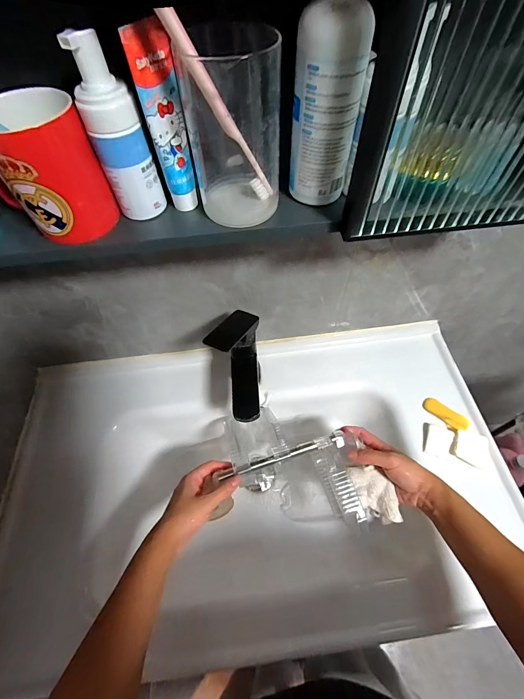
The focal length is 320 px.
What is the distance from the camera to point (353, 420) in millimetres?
651

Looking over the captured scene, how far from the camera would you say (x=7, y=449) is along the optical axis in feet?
1.737

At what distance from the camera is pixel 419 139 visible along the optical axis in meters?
0.312

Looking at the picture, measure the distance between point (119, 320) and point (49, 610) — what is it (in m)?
0.427

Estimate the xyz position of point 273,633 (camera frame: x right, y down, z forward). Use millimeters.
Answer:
(19, 456, 510)

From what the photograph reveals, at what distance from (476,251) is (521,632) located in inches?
18.91

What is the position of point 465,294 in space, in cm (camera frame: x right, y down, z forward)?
(38.8, -10.4, 60.4)

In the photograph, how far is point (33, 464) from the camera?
54.3 centimetres

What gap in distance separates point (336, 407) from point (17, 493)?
58.4cm

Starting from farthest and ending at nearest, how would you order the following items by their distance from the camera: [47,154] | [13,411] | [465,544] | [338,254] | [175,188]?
1. [13,411]
2. [338,254]
3. [465,544]
4. [175,188]
5. [47,154]

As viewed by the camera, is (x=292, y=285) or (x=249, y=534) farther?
(x=249, y=534)

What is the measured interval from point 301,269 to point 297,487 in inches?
16.48

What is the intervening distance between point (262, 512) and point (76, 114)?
2.068 feet

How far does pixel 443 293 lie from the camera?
23.31 inches

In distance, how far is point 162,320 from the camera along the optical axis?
21.58 inches

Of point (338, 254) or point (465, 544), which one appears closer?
point (465, 544)

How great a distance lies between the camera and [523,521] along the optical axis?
18.72 inches

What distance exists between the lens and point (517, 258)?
530 mm

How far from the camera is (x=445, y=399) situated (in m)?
0.591

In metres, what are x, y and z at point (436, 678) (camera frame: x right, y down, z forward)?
(0.570, 1.071, 1.035)

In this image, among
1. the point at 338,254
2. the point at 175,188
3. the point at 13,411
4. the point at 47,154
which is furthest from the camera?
the point at 13,411

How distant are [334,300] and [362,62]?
1.164 ft

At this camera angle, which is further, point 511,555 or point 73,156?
point 511,555
